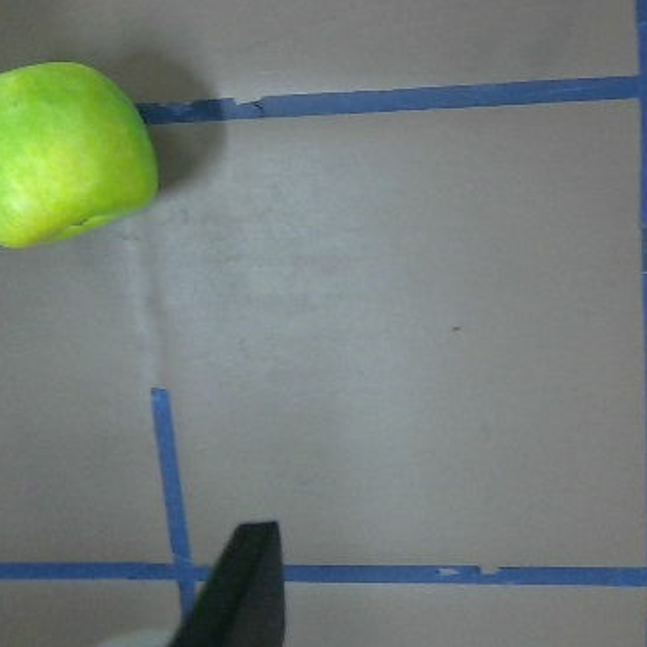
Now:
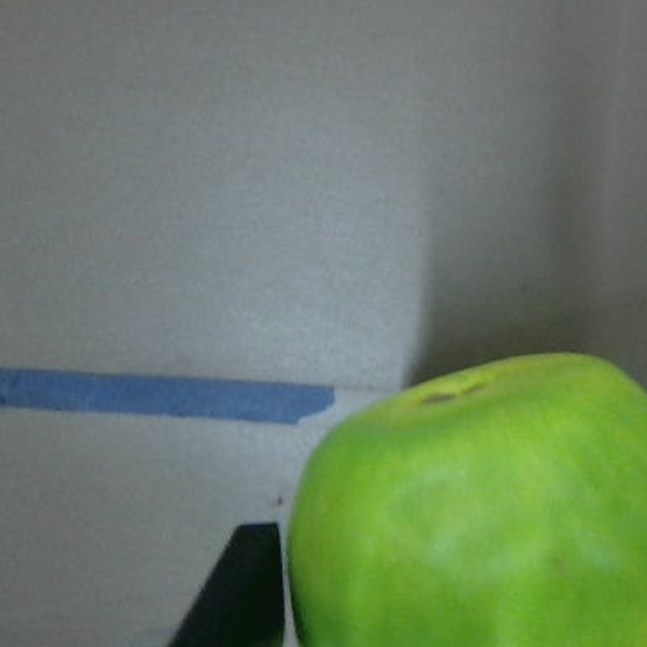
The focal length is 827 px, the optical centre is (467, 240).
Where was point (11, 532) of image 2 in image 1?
out of view
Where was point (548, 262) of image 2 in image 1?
[97, 39]
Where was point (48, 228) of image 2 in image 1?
out of view
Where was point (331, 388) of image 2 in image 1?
hidden
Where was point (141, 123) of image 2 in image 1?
out of view
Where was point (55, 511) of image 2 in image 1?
out of view
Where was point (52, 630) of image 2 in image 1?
out of view
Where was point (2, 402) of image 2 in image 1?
out of view
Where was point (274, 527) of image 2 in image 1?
on the gripper
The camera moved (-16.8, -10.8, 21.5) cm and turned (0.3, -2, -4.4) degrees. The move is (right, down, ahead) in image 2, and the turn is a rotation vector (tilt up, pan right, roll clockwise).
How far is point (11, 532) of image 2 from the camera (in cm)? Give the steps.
Match in image 1: out of view, so can't triangulate
Depth by eye ≈ 20.8 cm
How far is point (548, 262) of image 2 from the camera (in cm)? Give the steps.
Match in image 1: (97, 39)
Lens distortion: small
Corrected for the turn = (97, 39) rotated by (-0.3, 2, 4.4) degrees = (148, 20)
Shift in x = 148 - 548 = -400 px
Pixels from centre = 148 - 467 = -319 px
Depth = (focal length · move right - pixels from centre · move ahead) / shift = (827 · (-16.8) - (-319) · 21.5) / (-400) = (-13893.6 - (-6858.5)) / (-400) = -7035.1 / (-400) = 17.6 cm
